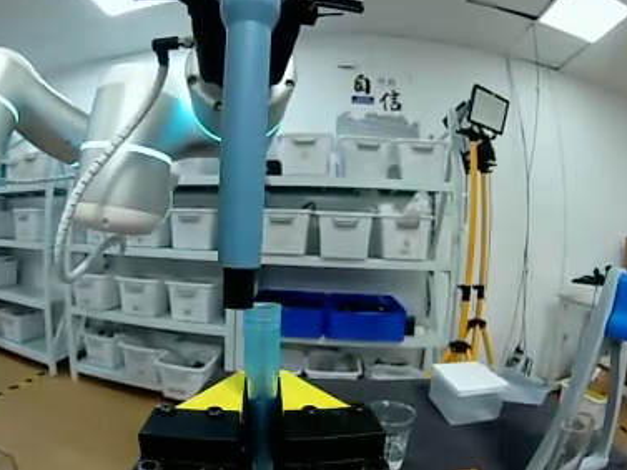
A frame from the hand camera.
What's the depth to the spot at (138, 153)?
293 millimeters
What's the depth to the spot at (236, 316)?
1825 millimeters
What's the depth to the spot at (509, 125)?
2332 millimeters
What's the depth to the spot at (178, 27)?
2209 millimeters
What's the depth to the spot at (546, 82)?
2355 millimeters
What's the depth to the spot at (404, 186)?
1801 millimeters
